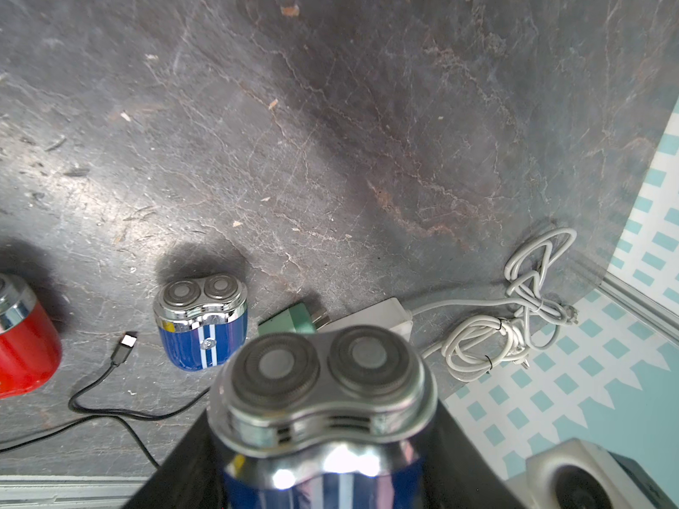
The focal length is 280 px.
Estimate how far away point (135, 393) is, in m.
0.235
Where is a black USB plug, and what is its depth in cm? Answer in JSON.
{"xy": [122, 352], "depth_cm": 19.9}
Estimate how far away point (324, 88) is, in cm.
15.8
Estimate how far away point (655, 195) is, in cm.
44.5
